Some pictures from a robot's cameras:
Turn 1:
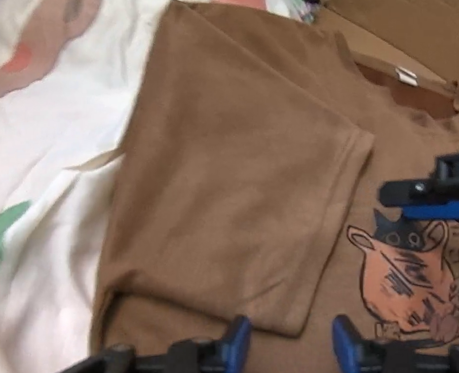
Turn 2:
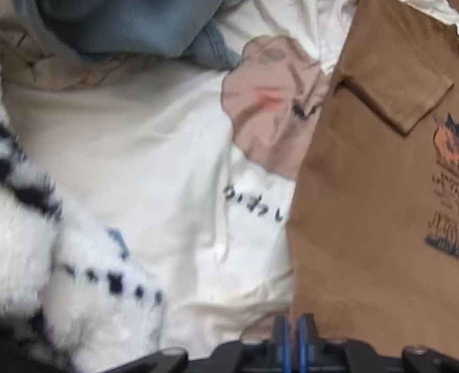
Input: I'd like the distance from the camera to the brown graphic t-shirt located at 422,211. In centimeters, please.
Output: ~36.9cm
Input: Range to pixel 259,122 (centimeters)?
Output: ~36.0cm
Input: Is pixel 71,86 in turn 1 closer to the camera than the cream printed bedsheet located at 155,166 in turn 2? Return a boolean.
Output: true
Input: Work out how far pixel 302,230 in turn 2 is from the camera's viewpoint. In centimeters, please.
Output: ~33.2cm
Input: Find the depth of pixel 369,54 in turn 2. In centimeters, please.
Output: ~44.8cm
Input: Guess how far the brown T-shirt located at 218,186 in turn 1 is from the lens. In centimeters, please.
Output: ~22.4cm
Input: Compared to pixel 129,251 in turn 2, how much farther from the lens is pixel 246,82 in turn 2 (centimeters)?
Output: ~10.1cm
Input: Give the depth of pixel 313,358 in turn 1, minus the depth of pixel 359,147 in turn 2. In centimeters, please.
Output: -20.5cm
